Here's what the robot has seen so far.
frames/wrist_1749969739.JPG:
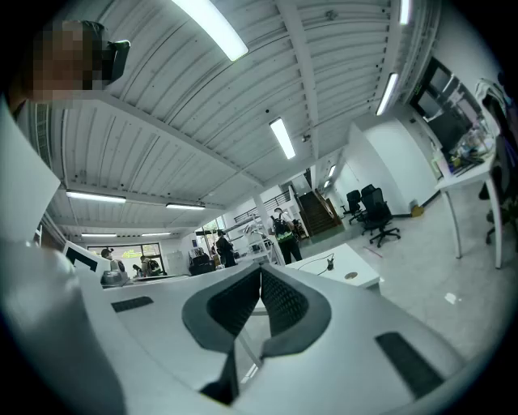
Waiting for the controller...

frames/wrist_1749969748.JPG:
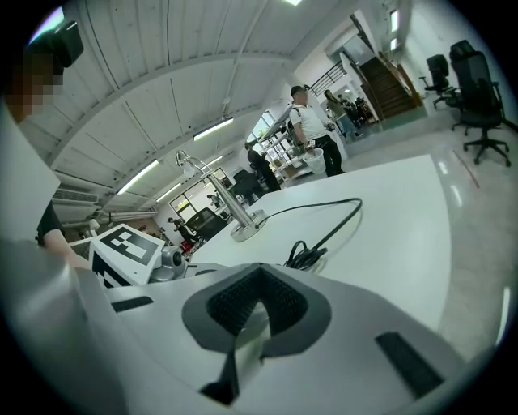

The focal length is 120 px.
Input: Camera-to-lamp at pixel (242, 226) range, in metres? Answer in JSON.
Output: {"estimate_m": 0.42}
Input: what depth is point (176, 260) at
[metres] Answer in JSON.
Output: {"estimate_m": 0.12}
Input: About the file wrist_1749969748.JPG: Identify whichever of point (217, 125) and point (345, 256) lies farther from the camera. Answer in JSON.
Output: {"estimate": "point (217, 125)"}
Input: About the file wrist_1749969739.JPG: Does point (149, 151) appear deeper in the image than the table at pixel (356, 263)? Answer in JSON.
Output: {"estimate": true}
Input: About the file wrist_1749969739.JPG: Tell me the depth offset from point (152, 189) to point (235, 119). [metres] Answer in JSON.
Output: {"estimate_m": -0.60}
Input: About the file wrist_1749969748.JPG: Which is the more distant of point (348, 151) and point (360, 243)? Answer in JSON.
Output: {"estimate": "point (348, 151)"}
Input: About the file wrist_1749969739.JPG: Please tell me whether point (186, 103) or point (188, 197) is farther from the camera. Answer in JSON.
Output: {"estimate": "point (188, 197)"}
